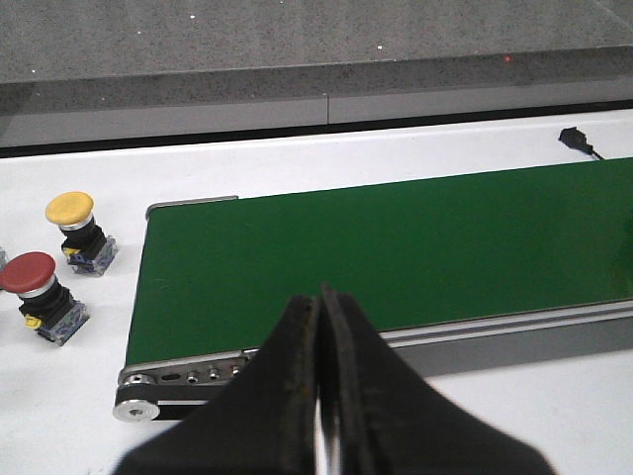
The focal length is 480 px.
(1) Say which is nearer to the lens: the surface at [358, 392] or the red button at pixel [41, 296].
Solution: surface at [358, 392]
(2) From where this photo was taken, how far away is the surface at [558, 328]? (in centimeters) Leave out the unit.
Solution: 35.4
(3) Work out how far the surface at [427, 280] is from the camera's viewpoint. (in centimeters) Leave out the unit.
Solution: 36.0
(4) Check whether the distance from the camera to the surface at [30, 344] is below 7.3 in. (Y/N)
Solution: N
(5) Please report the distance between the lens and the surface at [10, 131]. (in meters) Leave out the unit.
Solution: 0.574
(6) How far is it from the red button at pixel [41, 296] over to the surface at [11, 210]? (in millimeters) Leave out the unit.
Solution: 206
